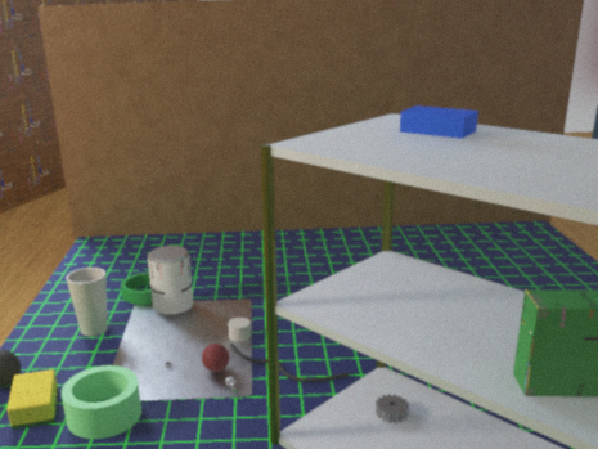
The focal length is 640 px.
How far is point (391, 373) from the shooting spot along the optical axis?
940 millimetres

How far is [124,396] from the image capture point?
81.8cm

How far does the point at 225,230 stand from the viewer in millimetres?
1543

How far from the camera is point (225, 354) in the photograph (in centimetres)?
94.9

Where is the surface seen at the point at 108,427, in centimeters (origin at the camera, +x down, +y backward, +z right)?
(26.7, -80.9, -25.1)

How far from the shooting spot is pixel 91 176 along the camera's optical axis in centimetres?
147.5

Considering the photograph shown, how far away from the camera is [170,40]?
1.386 m

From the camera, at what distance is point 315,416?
84.4 centimetres

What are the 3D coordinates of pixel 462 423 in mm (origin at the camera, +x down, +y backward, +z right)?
(260, -830, 212)

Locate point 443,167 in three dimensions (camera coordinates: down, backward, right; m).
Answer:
(-0.050, -0.579, 0.127)

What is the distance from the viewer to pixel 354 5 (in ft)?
4.563

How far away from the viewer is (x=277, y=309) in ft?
2.419
